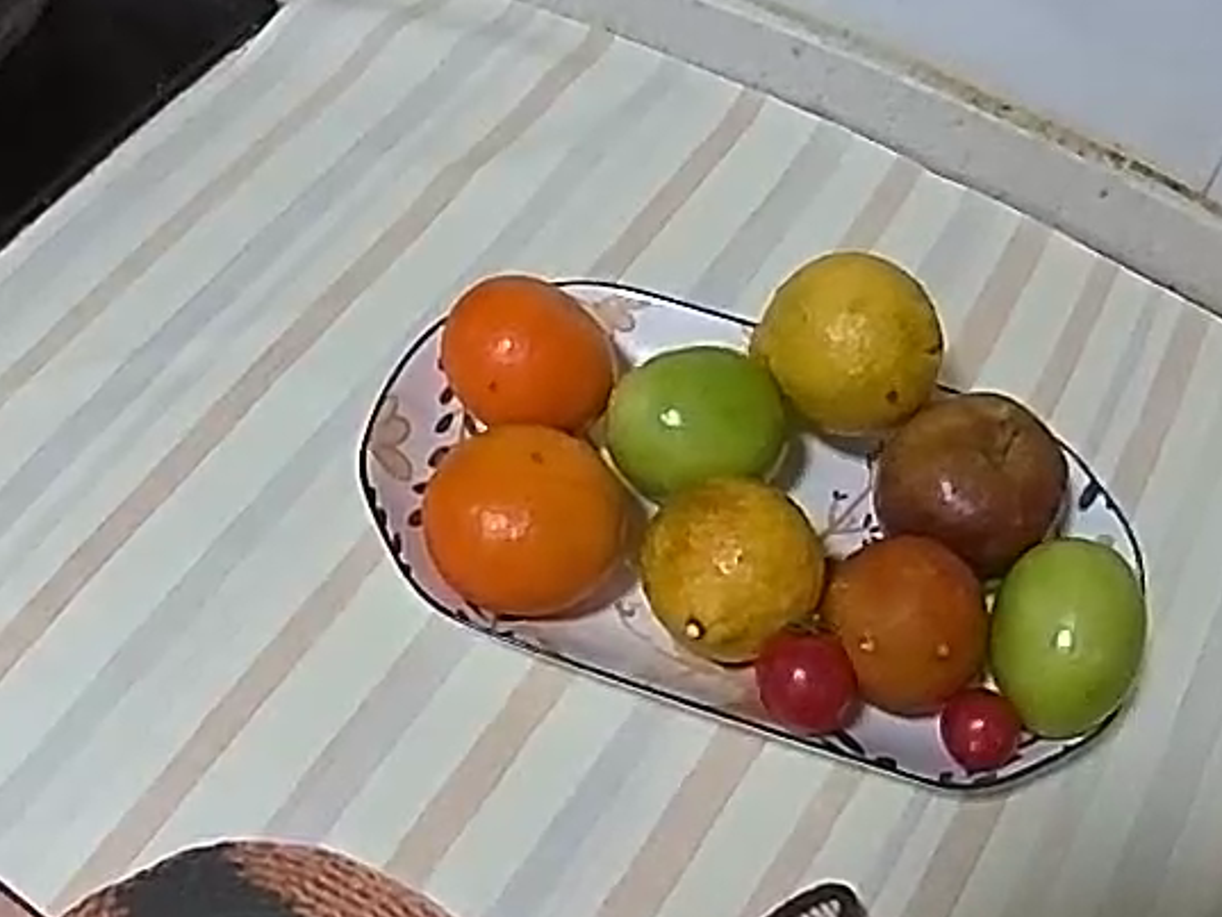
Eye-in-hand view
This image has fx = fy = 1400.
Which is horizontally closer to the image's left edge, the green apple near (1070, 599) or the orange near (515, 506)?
the orange

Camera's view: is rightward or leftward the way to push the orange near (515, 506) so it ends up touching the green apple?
rightward

